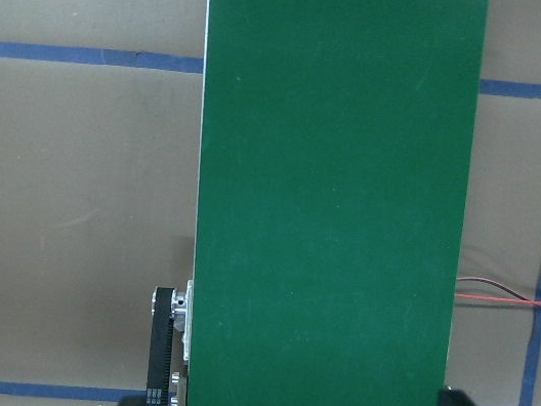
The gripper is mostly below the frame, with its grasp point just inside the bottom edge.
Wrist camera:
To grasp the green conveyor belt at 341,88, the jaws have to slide right.
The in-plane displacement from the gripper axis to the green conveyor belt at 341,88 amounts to 1.4 in to the right and 4.8 in up.
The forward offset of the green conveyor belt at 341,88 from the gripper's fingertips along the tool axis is 4.3 in.
